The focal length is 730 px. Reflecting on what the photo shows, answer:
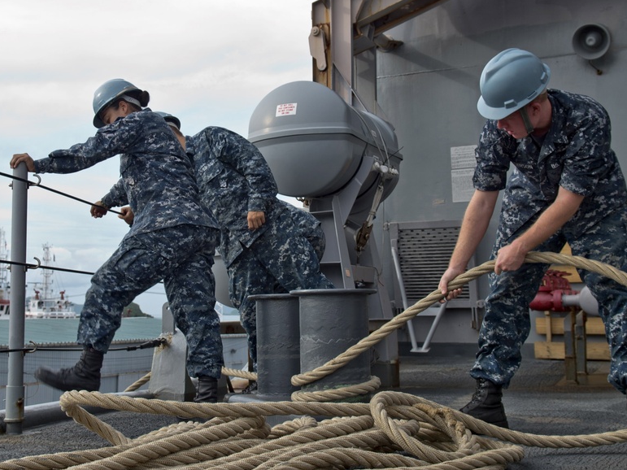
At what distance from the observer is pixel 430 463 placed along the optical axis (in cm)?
199

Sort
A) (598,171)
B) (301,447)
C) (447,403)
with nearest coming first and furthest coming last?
(301,447) < (598,171) < (447,403)

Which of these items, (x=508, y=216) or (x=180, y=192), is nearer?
(x=508, y=216)

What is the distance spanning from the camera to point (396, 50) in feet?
24.6

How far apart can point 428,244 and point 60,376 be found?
4456 mm

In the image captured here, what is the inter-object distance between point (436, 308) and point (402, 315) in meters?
3.99

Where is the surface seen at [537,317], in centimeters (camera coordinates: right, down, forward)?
(189, 70, 613)

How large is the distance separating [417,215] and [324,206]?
2003 millimetres

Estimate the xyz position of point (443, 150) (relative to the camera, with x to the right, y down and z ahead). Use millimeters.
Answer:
(1284, -830, 7172)

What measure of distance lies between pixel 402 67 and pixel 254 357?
4123mm

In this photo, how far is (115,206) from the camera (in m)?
4.24

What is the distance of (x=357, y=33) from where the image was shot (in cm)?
678

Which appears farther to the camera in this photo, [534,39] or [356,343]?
[534,39]

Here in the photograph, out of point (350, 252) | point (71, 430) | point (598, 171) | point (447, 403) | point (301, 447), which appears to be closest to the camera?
point (301, 447)

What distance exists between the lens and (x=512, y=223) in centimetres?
296

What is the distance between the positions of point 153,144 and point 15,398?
4.32 feet

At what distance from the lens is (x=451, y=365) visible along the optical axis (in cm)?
618

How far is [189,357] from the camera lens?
3558 millimetres

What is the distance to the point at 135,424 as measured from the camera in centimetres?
330

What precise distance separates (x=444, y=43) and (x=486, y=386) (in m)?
5.11

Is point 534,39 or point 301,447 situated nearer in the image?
point 301,447

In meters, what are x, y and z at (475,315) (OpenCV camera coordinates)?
(1.48, 0.74, 6.66)

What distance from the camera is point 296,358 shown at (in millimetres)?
3170
